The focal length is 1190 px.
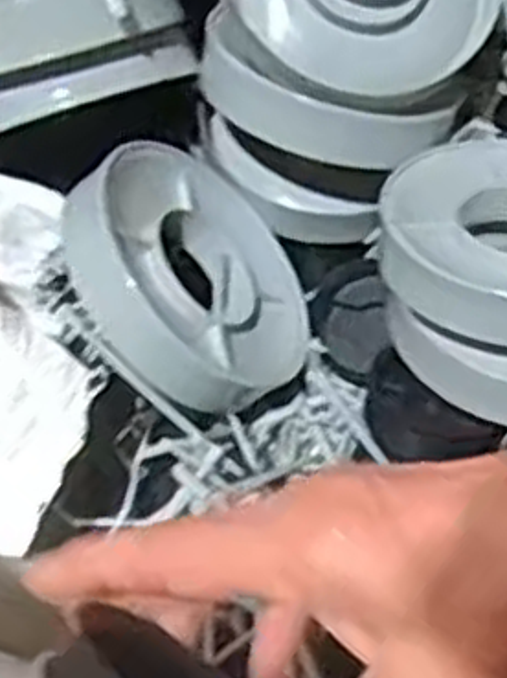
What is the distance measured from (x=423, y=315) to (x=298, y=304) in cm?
11.1

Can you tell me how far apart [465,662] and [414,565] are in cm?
2.6

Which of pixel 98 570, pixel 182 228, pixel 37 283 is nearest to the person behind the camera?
pixel 98 570

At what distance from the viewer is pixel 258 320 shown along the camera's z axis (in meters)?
0.690

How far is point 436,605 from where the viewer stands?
0.281m

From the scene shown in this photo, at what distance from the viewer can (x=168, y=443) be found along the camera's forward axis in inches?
24.99

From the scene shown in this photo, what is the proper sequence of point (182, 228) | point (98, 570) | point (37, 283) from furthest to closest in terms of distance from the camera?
point (182, 228) > point (37, 283) > point (98, 570)

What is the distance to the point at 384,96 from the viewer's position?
2.209 ft

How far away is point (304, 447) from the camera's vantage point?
703 mm

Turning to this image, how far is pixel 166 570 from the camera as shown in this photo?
0.987ft

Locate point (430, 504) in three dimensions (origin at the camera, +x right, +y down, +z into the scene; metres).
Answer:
(0.044, 0.041, 0.292)

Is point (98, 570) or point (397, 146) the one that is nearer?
point (98, 570)

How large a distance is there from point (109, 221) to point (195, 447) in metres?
0.126

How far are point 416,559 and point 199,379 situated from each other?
356 millimetres

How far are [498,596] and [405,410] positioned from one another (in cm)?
38.9

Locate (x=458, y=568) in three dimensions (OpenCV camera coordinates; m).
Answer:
(0.049, 0.056, 0.283)

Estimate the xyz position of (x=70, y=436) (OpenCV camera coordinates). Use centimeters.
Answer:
(-8.7, 4.7, 58.5)

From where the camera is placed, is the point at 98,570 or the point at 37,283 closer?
the point at 98,570

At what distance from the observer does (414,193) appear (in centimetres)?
66.2

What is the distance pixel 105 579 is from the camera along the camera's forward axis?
1.008ft

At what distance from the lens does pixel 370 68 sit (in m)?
0.681

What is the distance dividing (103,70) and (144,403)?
0.625 feet
